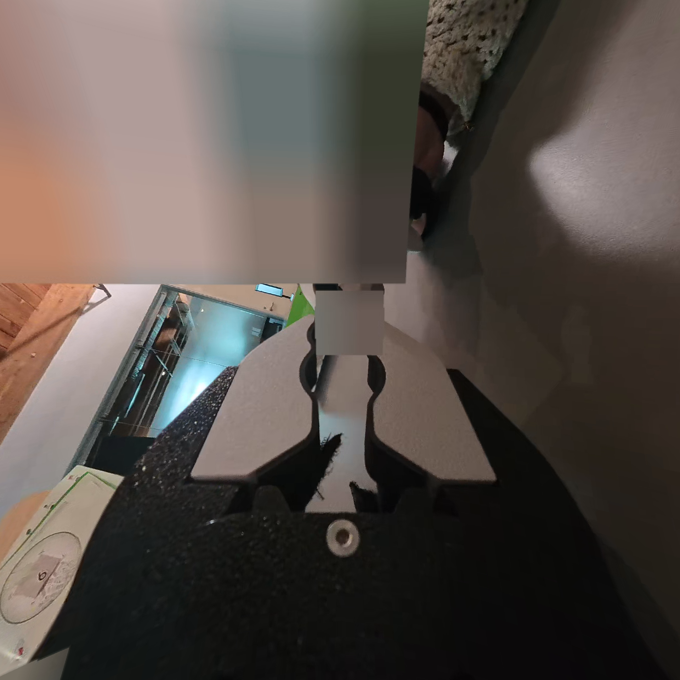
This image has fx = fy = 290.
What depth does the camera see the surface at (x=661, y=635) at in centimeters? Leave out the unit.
6.3

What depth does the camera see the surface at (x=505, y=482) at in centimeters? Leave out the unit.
6.2

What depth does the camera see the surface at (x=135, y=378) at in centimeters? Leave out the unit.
361.1

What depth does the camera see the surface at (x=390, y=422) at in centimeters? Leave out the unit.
7.6

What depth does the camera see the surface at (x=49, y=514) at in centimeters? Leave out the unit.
38.6

